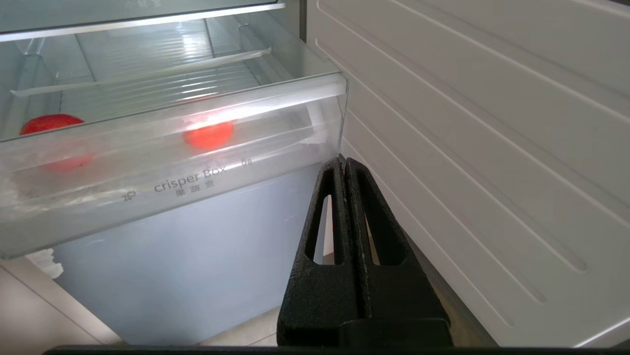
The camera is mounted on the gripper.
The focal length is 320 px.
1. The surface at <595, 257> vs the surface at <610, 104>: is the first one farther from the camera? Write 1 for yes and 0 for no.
1
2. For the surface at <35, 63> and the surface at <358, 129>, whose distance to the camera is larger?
The surface at <35, 63>.
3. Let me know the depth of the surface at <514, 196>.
Approximately 253 millimeters.
